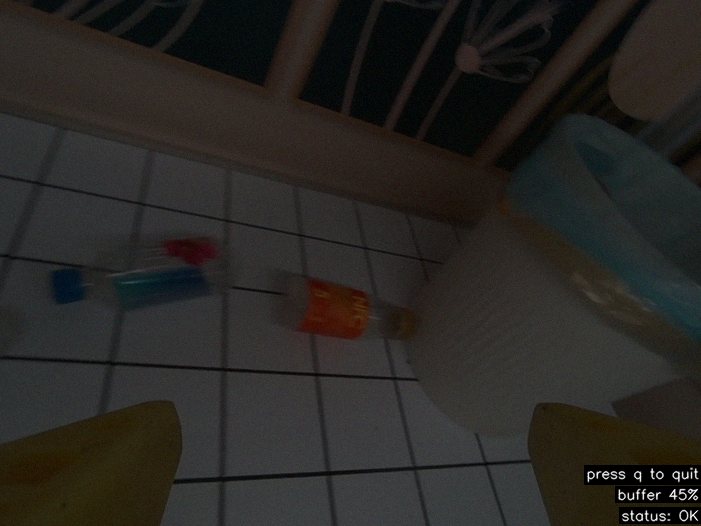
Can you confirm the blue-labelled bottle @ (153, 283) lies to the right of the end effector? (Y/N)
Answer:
N.
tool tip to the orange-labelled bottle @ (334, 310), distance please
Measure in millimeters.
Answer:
366 mm.
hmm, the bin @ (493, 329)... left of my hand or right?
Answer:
Right.
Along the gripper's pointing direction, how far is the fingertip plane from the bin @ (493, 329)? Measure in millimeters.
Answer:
277 mm.
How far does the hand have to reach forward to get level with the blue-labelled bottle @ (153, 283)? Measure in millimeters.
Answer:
296 mm.
